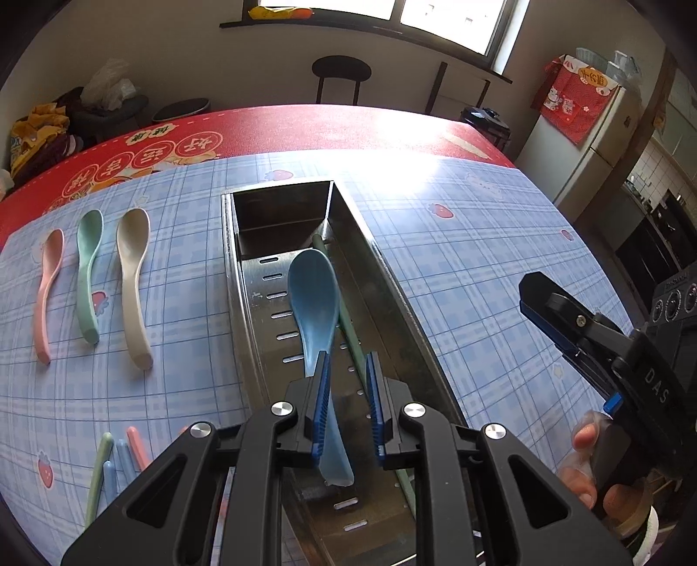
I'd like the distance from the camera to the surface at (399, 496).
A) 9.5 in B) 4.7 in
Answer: B
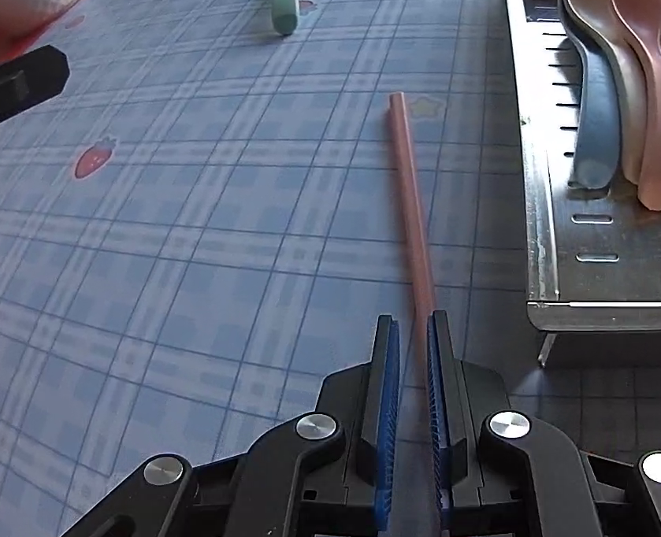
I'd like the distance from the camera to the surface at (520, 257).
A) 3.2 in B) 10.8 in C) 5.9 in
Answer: C
